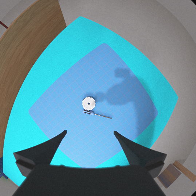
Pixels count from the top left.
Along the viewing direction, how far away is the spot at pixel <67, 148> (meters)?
Around 0.317 meters

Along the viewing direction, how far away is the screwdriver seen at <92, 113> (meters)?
Around 0.309 meters

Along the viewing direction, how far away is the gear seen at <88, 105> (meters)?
Around 0.305 meters

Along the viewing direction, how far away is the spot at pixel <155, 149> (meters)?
Around 1.271 meters

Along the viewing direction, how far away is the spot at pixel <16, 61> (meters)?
Around 0.294 meters

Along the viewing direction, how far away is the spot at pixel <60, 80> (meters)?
Around 0.306 meters

